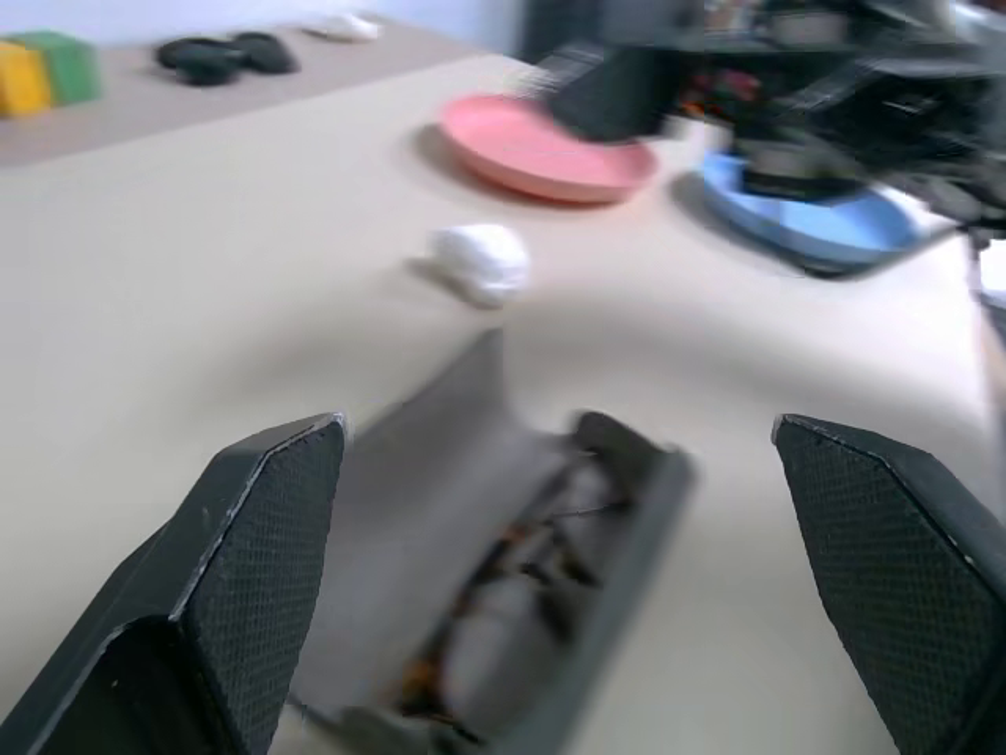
What is the depth value of the white crumpled wad seen at <483, 258>? [centimeters] Answer in a sentence.
The range from the camera to the white crumpled wad seen at <483, 258> is 34.5 cm.
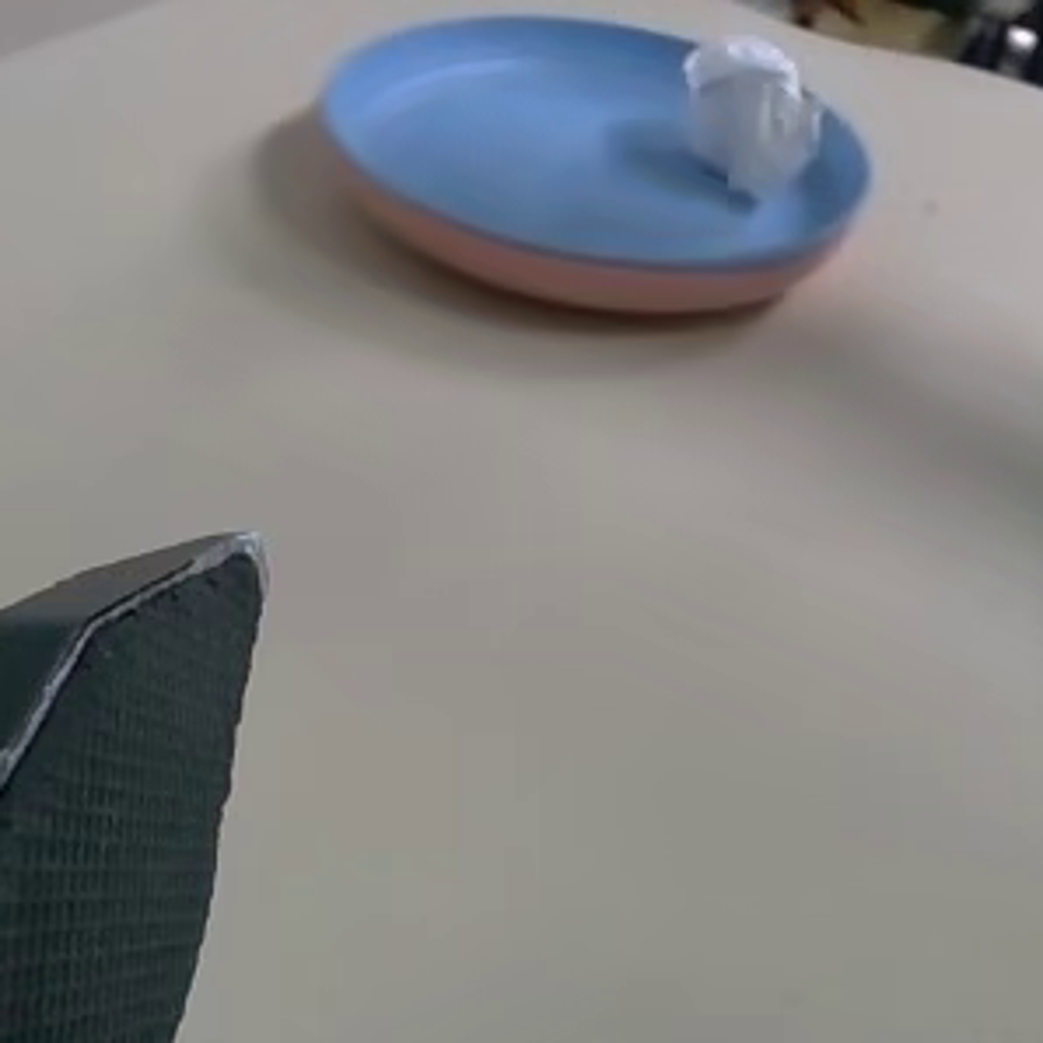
What is the depth value of the small white wad seen at <747, 113>? [centimeters] Answer in a sentence.
The range from the camera to the small white wad seen at <747, 113> is 49.6 cm.
